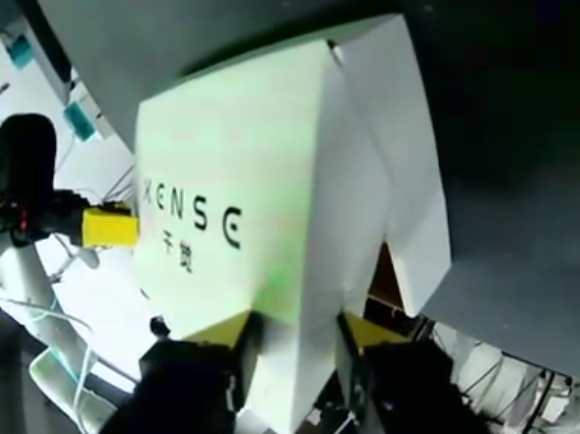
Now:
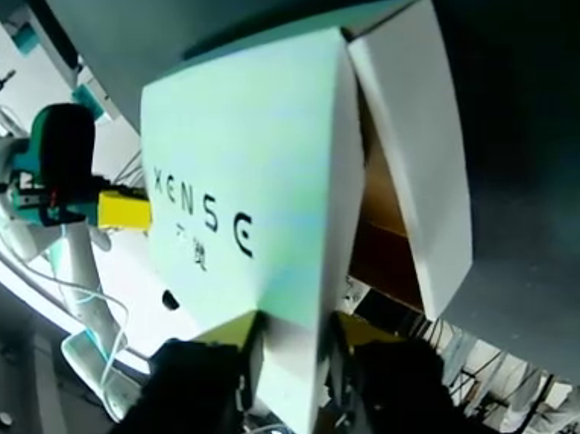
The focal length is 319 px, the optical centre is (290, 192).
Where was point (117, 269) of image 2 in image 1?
[106, 289]
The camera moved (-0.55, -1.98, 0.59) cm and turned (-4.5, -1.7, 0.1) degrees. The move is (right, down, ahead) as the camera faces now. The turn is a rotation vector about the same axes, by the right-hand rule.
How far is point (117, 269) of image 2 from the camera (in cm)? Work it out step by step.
In image 1: (106, 289)
Lens distortion: too large to triangulate
Estimated depth ≈ 275.9 cm
